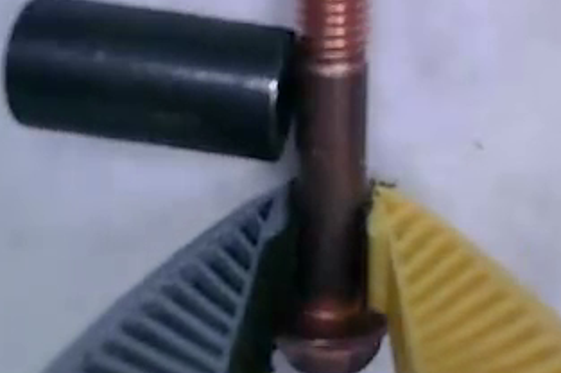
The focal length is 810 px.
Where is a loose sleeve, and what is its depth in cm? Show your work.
Location: (147, 74)
Edges: (6, 55), (295, 97)
Size in pixels = √((295 - 6)² + (97 - 55)²) = 292 px
Physical size ≈ 3.6 cm
Depth = focal length × physical size / size in pixels = 810 × 3.6 / 292 = 10.0 cm
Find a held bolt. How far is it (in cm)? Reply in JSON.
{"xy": [332, 103], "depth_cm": 10.7}
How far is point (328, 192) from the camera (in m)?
0.110
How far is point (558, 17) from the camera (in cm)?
11.1
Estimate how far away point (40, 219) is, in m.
0.128
